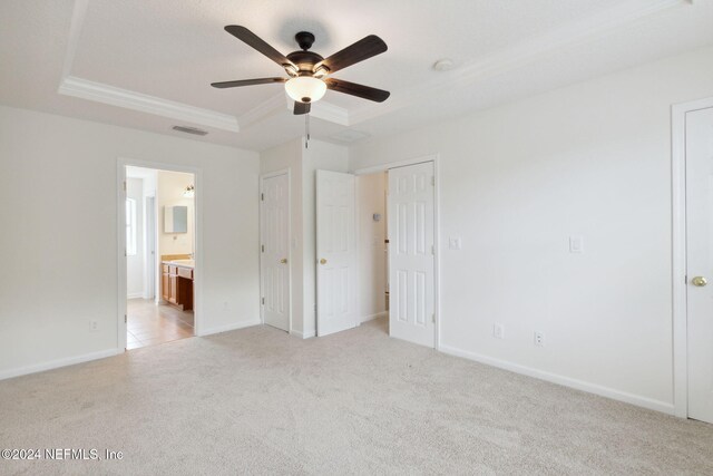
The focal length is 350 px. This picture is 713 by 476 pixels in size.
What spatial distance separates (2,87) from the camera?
2.80 meters

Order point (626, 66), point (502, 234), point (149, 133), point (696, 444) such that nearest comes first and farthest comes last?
point (696, 444)
point (626, 66)
point (502, 234)
point (149, 133)

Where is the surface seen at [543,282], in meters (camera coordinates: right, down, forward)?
(1.59, 0.38, 2.99)

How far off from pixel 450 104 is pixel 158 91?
105 inches

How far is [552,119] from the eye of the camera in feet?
9.57

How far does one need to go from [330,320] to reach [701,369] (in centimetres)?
334

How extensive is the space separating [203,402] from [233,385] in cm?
33

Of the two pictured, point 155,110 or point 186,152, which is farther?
point 186,152

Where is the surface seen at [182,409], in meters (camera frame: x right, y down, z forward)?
(-1.26, 1.24, 2.52)

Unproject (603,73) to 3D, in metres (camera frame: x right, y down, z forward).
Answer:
(1.84, -1.23, 2.62)

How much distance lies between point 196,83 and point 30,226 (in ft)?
6.89

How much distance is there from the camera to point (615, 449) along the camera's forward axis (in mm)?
2029

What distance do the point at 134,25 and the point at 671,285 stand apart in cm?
393

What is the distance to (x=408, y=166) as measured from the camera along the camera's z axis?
3.99 meters

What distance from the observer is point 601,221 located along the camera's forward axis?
268cm

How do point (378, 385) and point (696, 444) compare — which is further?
point (378, 385)

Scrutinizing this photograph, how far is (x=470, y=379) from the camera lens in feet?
9.87

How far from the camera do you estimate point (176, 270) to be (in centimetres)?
587

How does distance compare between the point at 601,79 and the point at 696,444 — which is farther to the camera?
the point at 601,79

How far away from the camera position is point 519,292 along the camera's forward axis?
3.13 metres

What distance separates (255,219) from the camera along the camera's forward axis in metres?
4.93

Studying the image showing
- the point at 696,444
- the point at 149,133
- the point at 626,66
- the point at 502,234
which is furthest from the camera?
the point at 149,133

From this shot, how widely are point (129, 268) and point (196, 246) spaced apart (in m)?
3.66
